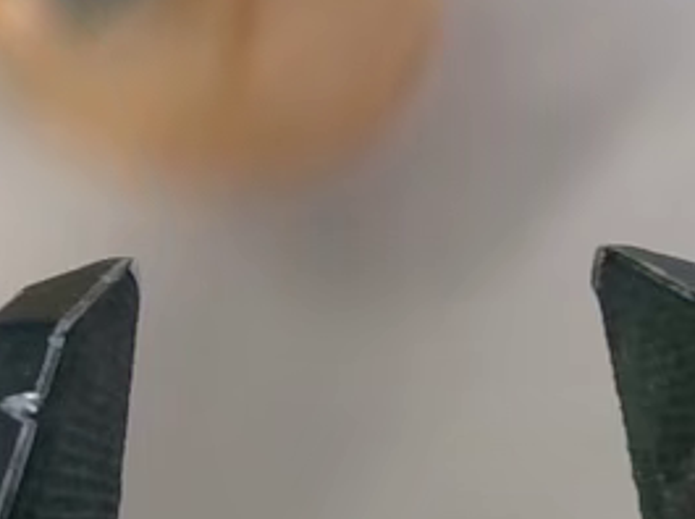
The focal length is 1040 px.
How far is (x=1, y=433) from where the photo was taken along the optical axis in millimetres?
66

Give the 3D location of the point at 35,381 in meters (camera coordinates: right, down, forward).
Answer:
(-0.021, 0.008, 0.069)

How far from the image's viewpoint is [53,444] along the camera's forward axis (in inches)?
2.74

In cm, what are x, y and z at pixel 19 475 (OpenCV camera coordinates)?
(-2.0, 1.3, 6.4)

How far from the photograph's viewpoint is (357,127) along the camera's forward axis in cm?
24.2

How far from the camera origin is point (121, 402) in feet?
0.292

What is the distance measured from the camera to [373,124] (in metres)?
0.243

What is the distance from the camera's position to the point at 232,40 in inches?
9.75

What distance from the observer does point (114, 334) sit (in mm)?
87

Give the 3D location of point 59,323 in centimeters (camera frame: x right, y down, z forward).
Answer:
(-2.1, 0.5, 7.4)

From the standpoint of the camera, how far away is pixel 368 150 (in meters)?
0.238

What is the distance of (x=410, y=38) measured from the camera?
0.841ft
